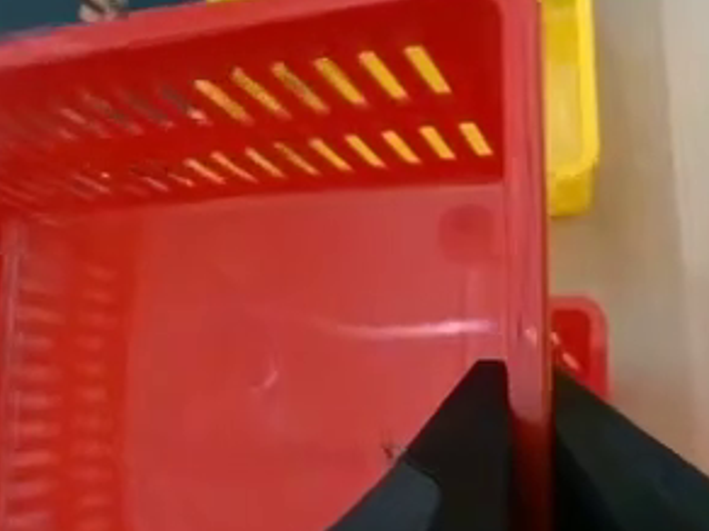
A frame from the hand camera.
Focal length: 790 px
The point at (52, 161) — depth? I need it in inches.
6.5 inches.
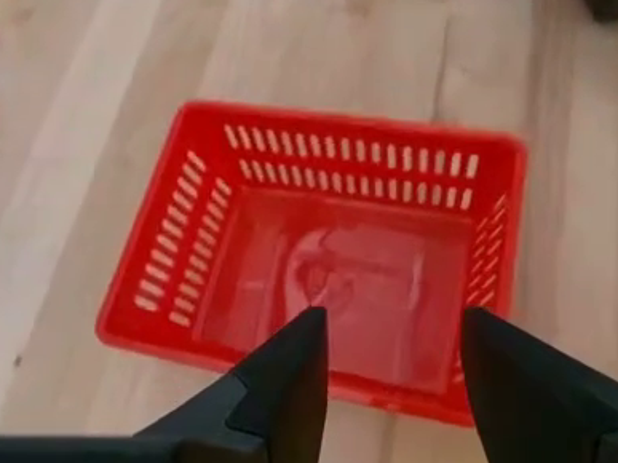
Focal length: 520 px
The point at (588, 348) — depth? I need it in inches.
8.8 inches.
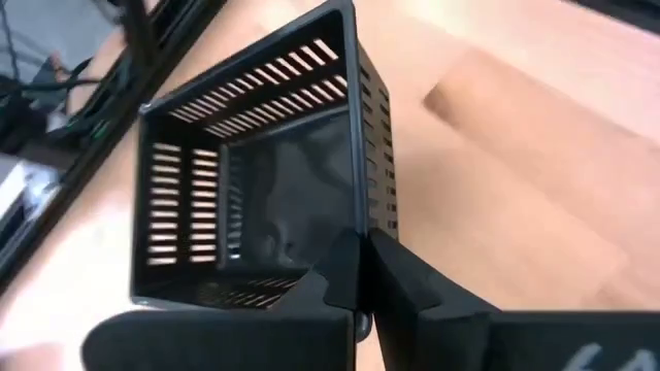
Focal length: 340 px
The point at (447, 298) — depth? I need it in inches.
2.4 inches.
